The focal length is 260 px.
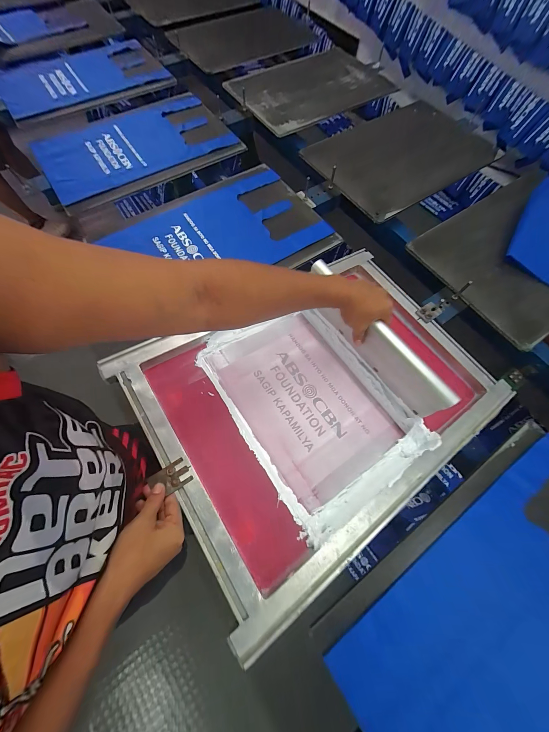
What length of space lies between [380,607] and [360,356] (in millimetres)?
468

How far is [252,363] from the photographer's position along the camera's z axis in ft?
1.726

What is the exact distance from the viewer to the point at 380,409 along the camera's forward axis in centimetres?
52.2

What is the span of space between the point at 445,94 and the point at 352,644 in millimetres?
2812

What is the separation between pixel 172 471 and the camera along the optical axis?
392mm

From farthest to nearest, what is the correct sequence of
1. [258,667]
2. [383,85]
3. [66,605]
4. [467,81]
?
[467,81]
[383,85]
[258,667]
[66,605]

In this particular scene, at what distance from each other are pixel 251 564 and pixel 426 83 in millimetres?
2863

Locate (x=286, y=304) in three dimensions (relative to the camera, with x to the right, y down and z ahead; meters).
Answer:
(0.016, -0.085, 0.363)

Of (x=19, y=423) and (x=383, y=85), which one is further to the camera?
(x=383, y=85)

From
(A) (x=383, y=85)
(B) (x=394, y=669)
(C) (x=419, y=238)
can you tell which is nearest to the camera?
(B) (x=394, y=669)

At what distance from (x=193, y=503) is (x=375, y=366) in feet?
1.282

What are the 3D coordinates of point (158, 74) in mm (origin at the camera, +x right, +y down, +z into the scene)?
(-458, -1151, 1034)

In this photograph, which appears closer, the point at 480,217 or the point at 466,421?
the point at 466,421

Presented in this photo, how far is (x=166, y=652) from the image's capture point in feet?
3.265

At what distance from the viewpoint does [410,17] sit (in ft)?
5.523

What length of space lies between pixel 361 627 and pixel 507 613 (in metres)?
0.253

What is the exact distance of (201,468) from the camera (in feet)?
1.419

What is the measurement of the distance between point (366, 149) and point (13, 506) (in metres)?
1.200

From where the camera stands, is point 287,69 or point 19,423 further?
point 287,69

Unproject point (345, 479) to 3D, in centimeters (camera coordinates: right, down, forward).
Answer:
(12.3, 19.6, 45.2)

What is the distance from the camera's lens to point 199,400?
1.572 ft

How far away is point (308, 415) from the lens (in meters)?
0.495

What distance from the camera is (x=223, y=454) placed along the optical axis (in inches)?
17.55
